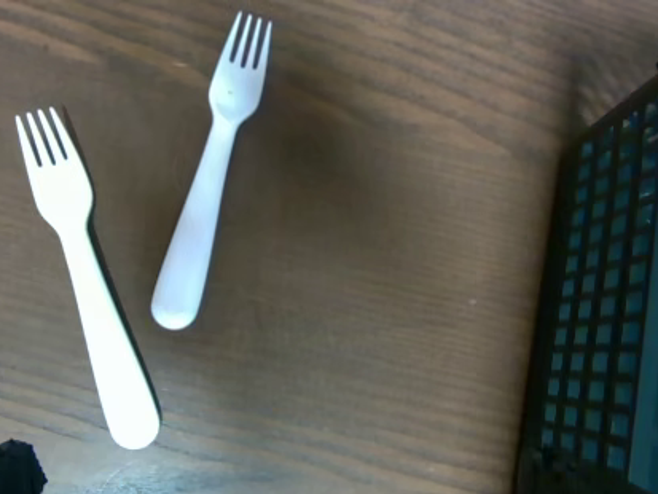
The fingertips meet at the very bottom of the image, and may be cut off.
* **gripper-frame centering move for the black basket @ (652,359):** right 13.8 cm, down 3.4 cm
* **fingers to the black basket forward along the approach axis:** 8.7 cm
